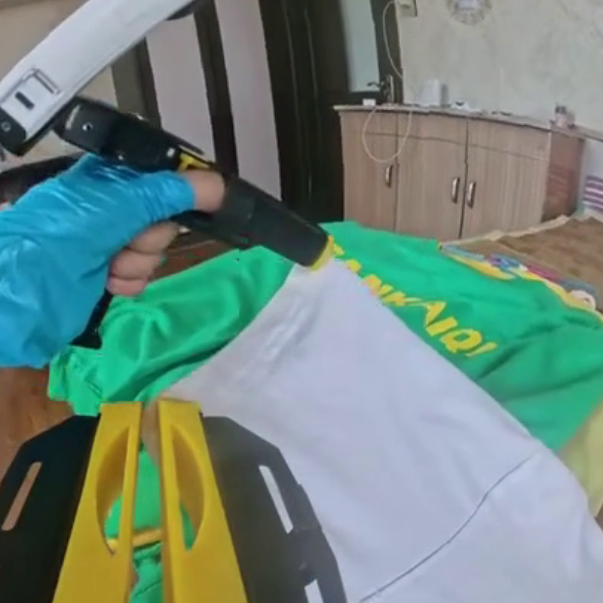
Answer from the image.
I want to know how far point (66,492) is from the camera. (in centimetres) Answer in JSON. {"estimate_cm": 6.9}
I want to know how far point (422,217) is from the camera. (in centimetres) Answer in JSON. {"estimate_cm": 282.8}
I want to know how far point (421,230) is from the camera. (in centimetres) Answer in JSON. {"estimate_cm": 284.1}
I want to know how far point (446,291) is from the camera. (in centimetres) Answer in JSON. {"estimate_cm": 84.8}
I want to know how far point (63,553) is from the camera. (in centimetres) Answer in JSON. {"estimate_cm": 5.5}
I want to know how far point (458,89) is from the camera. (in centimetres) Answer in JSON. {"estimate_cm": 284.2}
